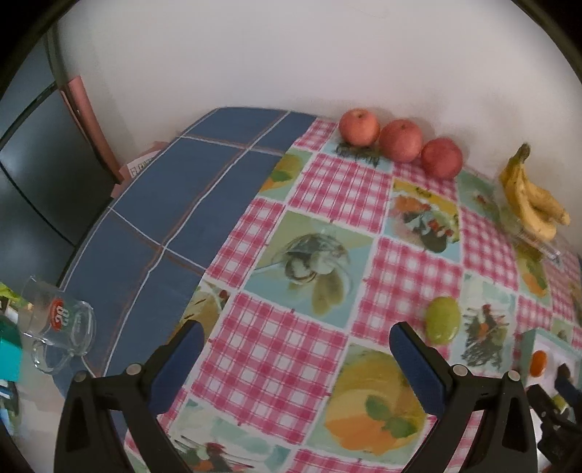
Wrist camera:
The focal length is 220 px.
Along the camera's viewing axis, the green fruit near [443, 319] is 17.5 centimetres out.
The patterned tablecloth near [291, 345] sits 20.2 centimetres from the camera.
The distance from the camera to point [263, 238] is 26.0 centimetres.
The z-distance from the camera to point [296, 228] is 26.5 centimetres.
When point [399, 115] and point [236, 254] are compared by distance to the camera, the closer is point [236, 254].
